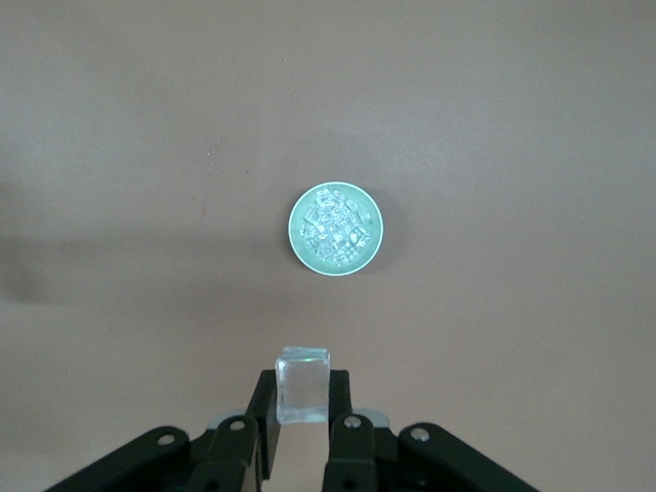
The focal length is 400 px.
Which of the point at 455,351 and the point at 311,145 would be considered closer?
the point at 311,145

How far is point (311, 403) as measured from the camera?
0.476 feet

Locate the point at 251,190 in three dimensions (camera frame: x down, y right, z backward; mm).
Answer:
(-88, -121, -610)

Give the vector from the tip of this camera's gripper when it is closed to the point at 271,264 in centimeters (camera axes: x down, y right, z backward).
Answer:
(-3.2, -8.3, -46.3)

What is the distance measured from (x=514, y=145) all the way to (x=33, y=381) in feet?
2.857

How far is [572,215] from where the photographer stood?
0.608m

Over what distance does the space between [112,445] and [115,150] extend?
1.646 feet

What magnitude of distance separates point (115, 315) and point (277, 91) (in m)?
0.441

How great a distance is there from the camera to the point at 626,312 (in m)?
0.631

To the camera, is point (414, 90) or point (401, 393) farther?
point (401, 393)

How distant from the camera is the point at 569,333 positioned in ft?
2.094

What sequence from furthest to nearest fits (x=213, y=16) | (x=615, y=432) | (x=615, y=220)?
(x=615, y=432), (x=615, y=220), (x=213, y=16)

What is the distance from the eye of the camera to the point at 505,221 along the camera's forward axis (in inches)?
24.09

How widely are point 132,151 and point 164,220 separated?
0.115 meters

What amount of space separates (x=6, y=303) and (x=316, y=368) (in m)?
0.725

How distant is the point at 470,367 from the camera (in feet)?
2.132

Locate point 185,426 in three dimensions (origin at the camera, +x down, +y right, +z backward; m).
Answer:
(0.307, -0.249, -0.674)

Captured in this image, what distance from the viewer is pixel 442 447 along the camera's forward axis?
0.102m

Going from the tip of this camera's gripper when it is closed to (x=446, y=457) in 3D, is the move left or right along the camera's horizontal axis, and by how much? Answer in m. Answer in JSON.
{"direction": "right", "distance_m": 0.040}

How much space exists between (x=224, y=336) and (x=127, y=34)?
481 millimetres

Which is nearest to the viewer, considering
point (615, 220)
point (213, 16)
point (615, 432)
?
point (213, 16)

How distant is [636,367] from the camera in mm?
646

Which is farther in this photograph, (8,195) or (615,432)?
(615,432)

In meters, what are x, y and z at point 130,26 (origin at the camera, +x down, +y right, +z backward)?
(-0.324, -0.292, -0.575)

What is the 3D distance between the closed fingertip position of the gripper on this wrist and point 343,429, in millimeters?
53

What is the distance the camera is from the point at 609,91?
1.902ft

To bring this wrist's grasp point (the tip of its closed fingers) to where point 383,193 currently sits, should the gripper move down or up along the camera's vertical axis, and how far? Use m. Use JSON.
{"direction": "up", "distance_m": 0.143}
